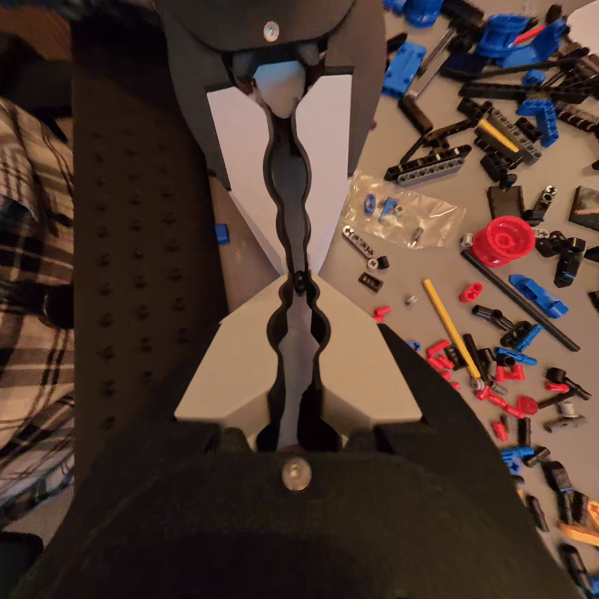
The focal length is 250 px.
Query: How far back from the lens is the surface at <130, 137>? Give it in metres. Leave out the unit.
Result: 0.196
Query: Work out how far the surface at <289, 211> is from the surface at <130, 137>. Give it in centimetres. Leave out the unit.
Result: 13.6
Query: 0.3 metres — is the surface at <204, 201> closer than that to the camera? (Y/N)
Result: Y.
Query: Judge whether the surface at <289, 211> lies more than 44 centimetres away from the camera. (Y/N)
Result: N.
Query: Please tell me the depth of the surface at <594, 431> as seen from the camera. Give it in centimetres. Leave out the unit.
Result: 15.7
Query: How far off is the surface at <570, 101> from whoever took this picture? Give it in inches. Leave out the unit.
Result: 8.4
